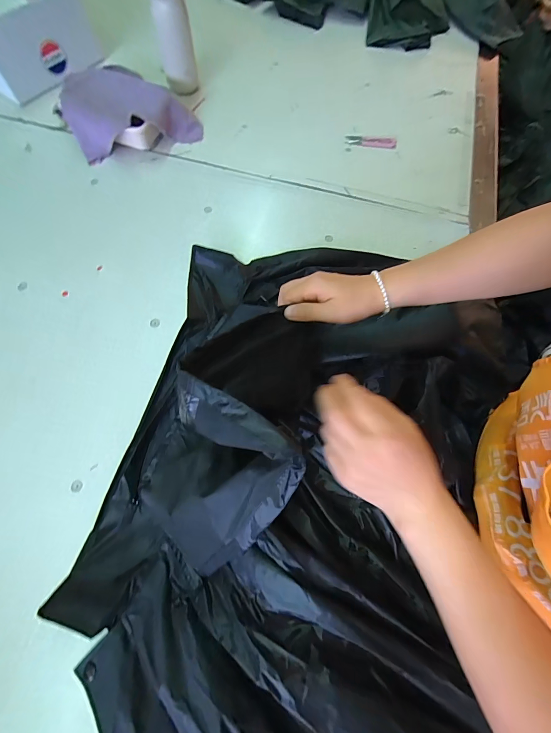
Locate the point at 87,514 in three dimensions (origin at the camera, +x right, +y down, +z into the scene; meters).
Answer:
(-0.228, 0.179, 0.387)

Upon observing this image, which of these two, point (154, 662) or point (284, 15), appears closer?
point (154, 662)

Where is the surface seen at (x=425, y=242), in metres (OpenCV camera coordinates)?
(0.260, -0.215, 0.555)

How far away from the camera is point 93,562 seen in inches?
14.24

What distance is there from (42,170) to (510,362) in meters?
1.133

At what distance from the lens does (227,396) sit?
25.0 cm

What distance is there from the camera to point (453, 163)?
65.7 centimetres

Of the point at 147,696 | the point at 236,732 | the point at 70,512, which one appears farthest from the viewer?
the point at 70,512

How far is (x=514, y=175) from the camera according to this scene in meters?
1.209

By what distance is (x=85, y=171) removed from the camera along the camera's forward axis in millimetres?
589

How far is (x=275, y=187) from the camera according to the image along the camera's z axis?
594 millimetres

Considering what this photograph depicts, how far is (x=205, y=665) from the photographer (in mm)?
318

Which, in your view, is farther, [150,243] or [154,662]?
[150,243]

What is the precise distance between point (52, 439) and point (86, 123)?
54.6 centimetres

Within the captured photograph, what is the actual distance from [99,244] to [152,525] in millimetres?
443

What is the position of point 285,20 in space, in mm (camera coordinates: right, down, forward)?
(24, -822, 758)

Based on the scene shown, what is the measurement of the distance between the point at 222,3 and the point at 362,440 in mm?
1187

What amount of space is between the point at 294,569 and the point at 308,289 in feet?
0.986

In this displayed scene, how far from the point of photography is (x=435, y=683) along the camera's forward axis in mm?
304

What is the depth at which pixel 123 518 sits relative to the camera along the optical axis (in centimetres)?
38.1

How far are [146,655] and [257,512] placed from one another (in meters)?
0.216

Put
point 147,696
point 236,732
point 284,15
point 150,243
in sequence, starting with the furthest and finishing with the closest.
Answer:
point 284,15
point 150,243
point 147,696
point 236,732

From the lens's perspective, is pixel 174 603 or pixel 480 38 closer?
pixel 174 603
